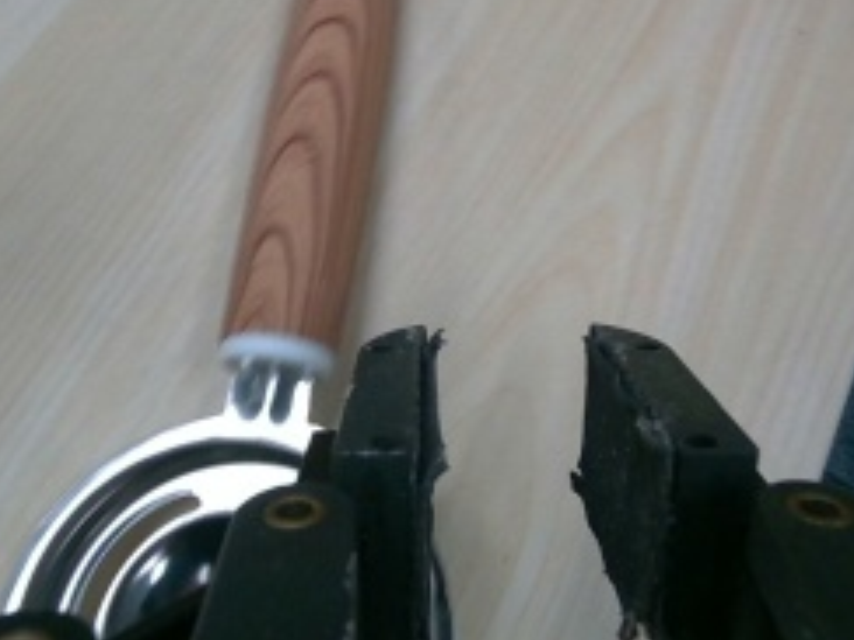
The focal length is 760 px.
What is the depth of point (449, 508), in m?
0.150
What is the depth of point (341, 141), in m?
0.165
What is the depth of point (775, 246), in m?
0.185
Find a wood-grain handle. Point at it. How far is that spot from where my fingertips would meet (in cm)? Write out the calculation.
Where the fingertips would meet: pixel (512, 386), depth ≈ 11.4 cm
Wood-grain handle: pixel (316, 155), depth ≈ 16.2 cm
Ahead = object depth - fingertip depth = 16.2 - 11.4 = 4.8 cm
Right of the fingertips ≈ -3.8 cm
Down from the fingertips ≈ -4.6 cm
Straight-line distance = √(ahead² + right² + down²) = √(4.8² + (-3.8)² + (-4.6)²) = 7.7 cm
